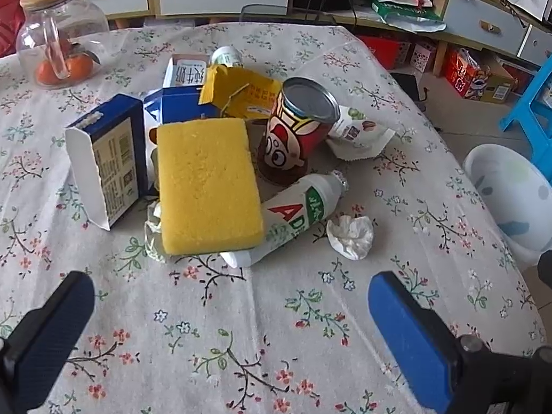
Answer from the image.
Measured across, the yellow sponge at <208, 185> comes to 6 cm.
Judging by eye, the yellow sponge at <208, 185> is 19 cm from the camera.
Of the two, the yellow wrapper at <246, 94> and the white bottle at <305, 202>, the farther is the yellow wrapper.
Measured in 3D, the distance from the yellow sponge at <208, 185> to the white bottle at <305, 202> is 8 cm.
